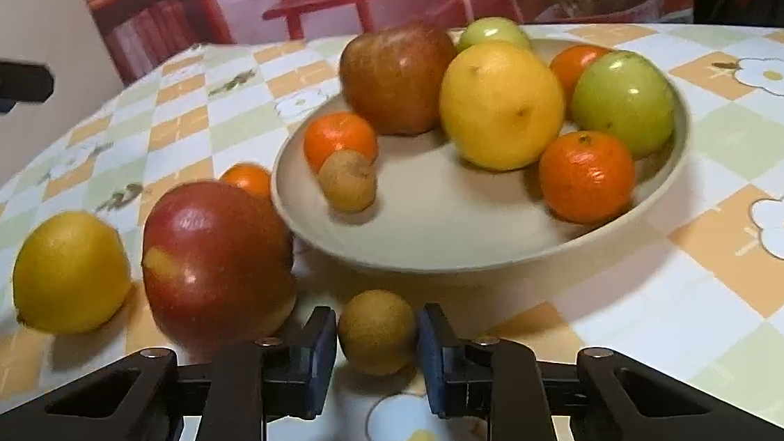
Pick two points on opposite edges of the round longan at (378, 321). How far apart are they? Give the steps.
Physical size ≈ 2.4 cm
Endpoints: (378, 289), (378, 376)
Size in the image = 376 − 289 = 87 px
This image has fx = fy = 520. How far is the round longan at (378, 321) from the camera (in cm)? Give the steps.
Distance = focal length × physical size / size in the image = 520 × 2.4 / 87 = 14.3 cm
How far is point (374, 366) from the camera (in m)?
0.135
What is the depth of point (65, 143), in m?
0.482
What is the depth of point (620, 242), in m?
0.185
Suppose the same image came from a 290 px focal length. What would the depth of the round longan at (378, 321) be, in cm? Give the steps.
Distance = focal length × physical size / size in the image = 290 × 2.4 / 87 = 8.0 cm
